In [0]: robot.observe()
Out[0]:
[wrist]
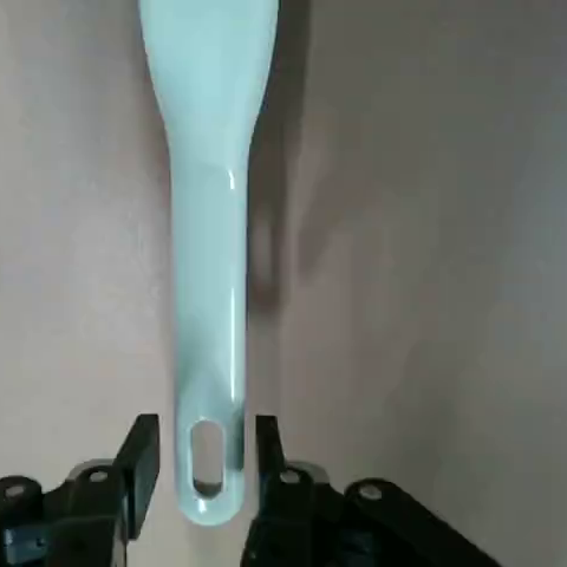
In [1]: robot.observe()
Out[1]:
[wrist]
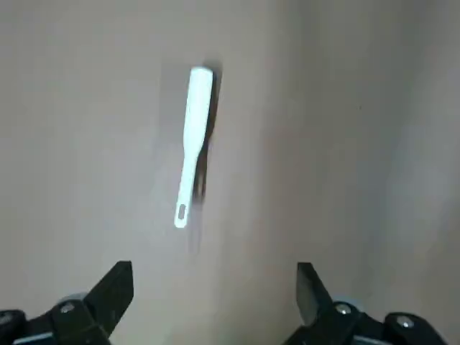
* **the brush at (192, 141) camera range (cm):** 48.0
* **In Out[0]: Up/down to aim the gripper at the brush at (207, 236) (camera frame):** up
